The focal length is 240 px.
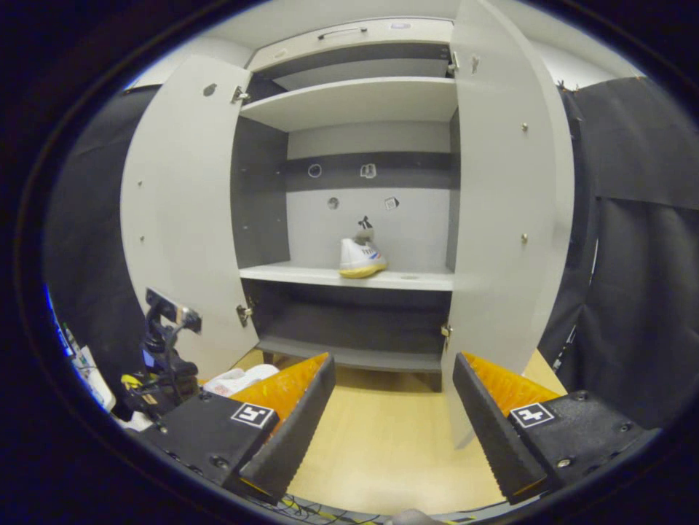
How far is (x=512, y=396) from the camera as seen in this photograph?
71 millimetres

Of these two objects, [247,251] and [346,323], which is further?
[346,323]

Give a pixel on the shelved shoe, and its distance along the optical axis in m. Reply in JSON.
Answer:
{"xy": [360, 259], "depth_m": 0.431}

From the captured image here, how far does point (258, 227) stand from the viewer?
1.918 ft

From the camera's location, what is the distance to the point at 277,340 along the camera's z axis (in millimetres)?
552

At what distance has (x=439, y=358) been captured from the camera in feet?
1.443

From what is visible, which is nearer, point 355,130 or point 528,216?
point 528,216

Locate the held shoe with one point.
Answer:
[240, 379]

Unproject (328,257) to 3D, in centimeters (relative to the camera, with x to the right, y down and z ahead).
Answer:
(-6.5, -1.7, 72.7)

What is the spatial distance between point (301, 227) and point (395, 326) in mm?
438

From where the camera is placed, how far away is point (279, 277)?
0.471 metres

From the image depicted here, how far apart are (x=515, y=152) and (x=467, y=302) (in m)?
0.234

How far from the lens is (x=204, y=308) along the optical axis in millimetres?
399

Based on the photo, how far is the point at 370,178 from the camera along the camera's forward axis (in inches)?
24.43

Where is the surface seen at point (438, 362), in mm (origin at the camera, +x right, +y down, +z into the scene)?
(182, 244, 427)

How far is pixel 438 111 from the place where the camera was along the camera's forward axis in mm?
435

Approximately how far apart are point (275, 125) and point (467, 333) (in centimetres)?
74.2

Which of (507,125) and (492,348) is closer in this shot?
(507,125)

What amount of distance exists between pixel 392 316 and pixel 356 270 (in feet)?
0.980
